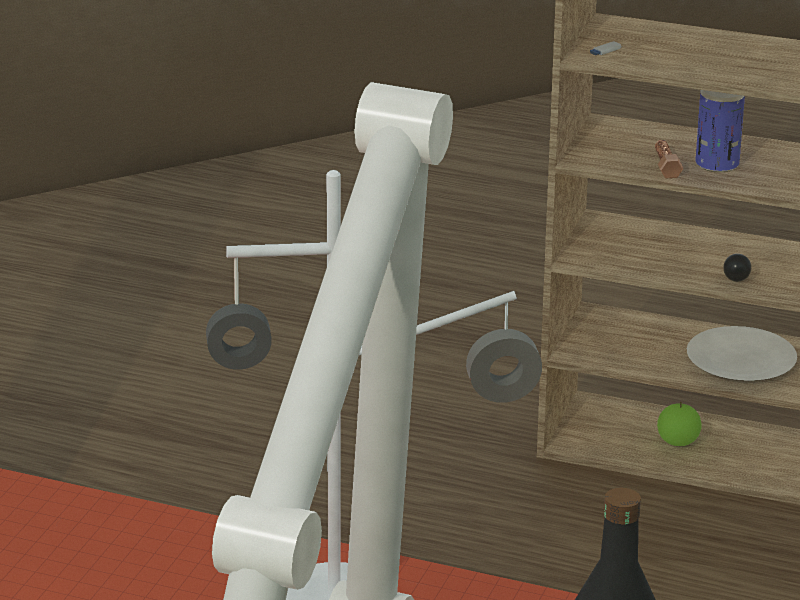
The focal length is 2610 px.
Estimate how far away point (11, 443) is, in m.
4.185
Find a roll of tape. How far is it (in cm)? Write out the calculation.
Location: (242, 353)
Opposite edges: (234, 304), (243, 368)
Span in the image = √((243 − 234)² + (368 − 304)²) = 65 px
Actual span ≈ 6.1 cm
Distance from the camera = focal length × actual span ÷ span in the image = 2610 × 6.1 ÷ 65 = 244.9 cm
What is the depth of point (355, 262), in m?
1.981
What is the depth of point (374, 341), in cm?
211.1
